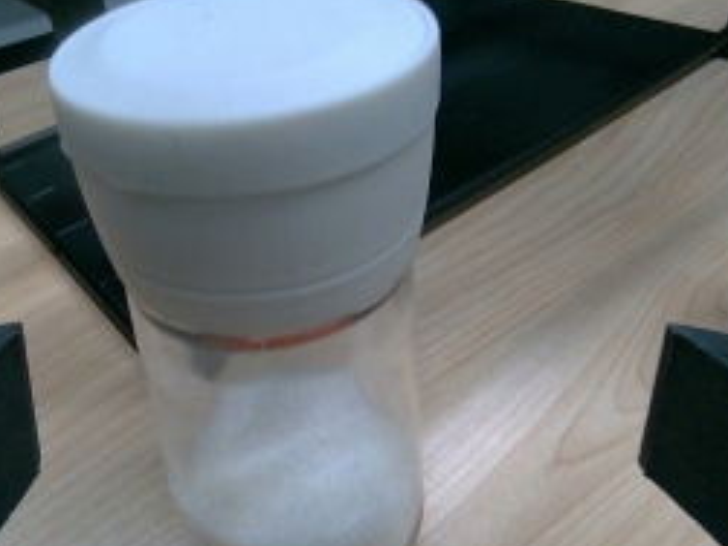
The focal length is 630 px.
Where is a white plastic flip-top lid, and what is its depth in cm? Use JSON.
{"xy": [245, 91], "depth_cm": 7.7}
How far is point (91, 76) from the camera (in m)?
0.085
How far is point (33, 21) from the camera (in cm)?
174.4
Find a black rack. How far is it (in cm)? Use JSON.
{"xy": [555, 62], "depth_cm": 37.0}
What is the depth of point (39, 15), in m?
1.753
